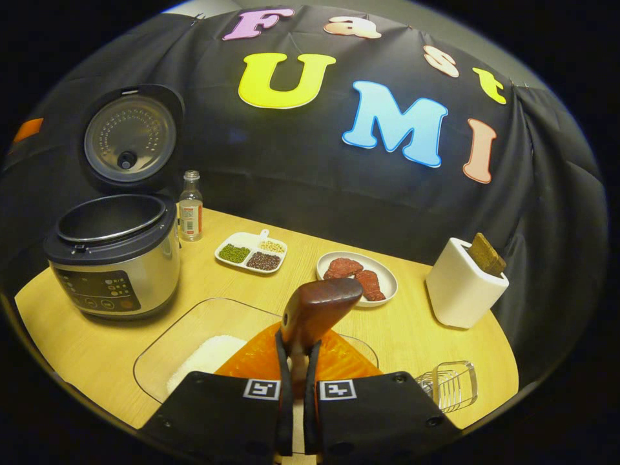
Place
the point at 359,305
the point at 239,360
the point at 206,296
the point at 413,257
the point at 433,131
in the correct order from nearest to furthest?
the point at 239,360
the point at 206,296
the point at 359,305
the point at 433,131
the point at 413,257

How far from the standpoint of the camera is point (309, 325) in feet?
0.279

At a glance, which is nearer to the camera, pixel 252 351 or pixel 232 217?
pixel 252 351

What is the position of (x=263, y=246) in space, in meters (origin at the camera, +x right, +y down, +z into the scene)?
(-0.126, 0.043, 0.550)

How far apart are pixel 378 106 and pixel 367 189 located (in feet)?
1.142

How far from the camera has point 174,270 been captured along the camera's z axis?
283 millimetres

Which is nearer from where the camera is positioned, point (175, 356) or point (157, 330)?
point (175, 356)

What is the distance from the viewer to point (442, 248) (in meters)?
0.768

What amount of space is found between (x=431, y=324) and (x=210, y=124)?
98.0 cm

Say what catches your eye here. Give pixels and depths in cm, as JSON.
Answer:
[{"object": "wooden spoon", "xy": [318, 310], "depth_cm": 7.9}]

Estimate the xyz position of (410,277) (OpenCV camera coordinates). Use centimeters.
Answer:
(30.0, 14.9, 55.5)

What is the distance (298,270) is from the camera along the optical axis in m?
0.492

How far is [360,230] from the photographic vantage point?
754mm

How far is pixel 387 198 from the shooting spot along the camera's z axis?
2.290 ft

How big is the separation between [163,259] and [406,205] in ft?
2.451

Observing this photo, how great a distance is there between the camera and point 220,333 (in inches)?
10.53

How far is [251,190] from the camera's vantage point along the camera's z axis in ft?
2.357

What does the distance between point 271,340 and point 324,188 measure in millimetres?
647
